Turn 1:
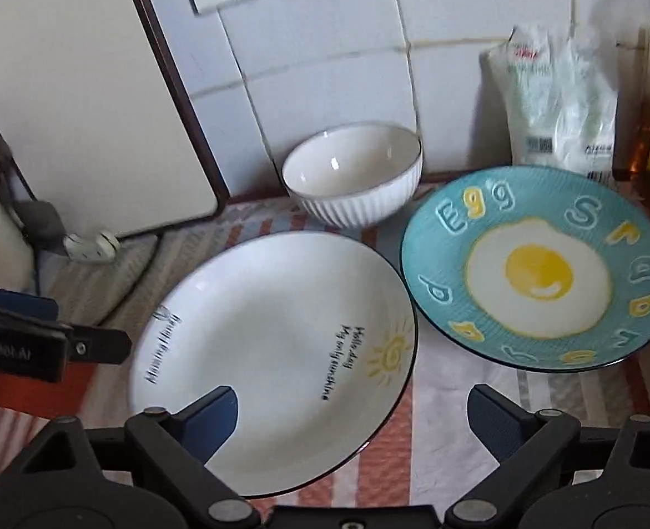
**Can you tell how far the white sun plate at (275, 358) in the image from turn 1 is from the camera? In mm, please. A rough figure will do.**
283 millimetres

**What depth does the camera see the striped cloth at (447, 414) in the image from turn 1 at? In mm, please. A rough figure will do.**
224 millimetres

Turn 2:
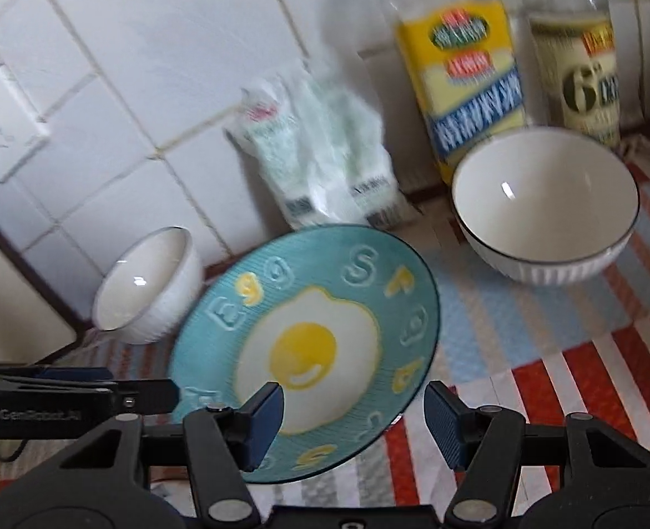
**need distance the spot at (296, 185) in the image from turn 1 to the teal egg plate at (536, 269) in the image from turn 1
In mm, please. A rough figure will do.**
203 millimetres

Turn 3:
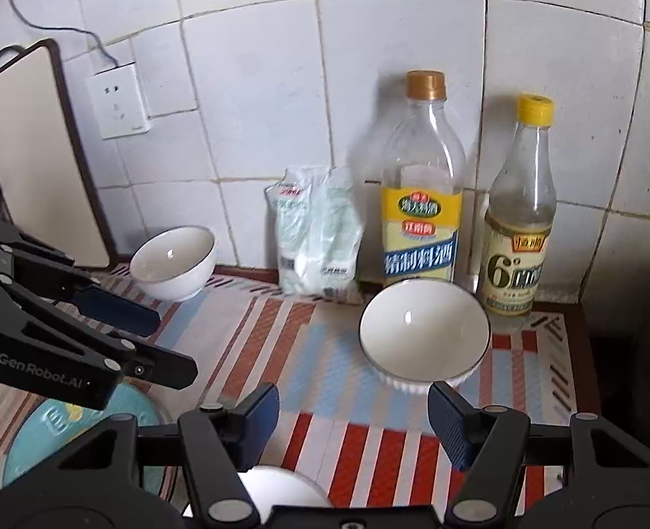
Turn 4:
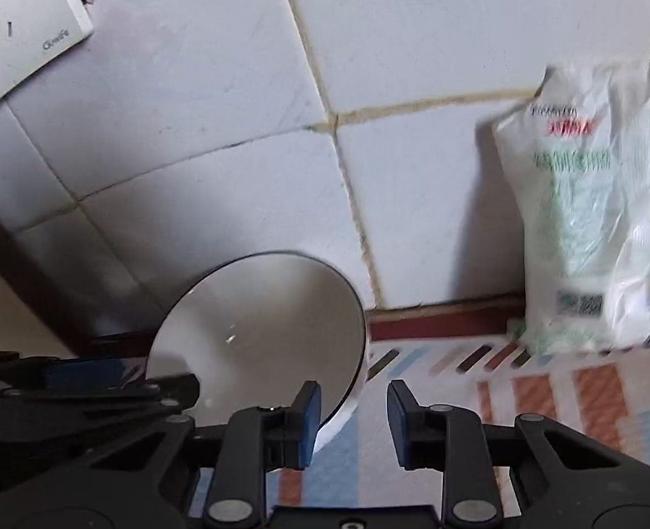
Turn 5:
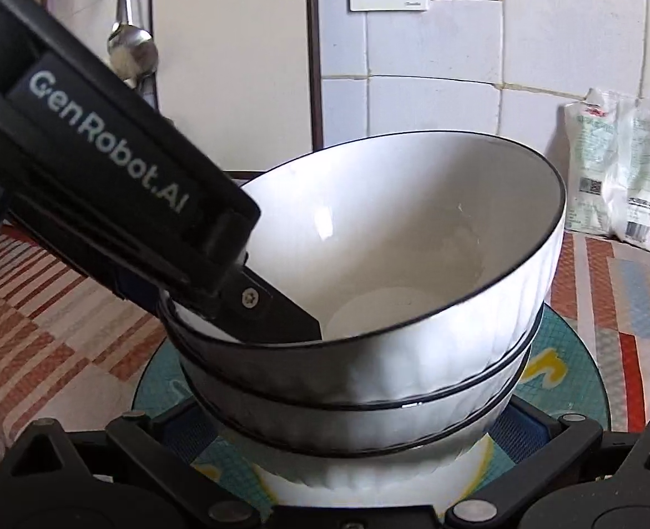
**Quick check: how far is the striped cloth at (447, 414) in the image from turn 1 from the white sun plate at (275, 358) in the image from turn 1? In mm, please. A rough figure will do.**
124 millimetres

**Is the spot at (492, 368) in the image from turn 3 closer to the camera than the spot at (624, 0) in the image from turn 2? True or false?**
False

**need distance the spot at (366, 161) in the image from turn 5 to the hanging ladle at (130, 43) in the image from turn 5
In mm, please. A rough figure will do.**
515 millimetres

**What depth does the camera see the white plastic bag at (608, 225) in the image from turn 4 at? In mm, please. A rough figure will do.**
151 millimetres

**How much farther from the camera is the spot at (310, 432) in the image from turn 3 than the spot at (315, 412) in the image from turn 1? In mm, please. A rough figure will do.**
110 millimetres

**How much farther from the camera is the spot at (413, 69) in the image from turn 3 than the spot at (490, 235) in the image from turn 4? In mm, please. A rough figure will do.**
140 millimetres

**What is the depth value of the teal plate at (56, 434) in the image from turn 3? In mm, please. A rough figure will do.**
337 millimetres

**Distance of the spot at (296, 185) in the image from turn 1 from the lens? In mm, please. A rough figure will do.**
346 millimetres

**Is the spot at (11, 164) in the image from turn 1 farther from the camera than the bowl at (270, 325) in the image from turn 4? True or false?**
True

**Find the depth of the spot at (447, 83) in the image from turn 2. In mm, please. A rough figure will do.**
240 millimetres

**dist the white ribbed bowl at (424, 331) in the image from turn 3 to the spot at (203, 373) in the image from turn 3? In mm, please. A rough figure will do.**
237 millimetres

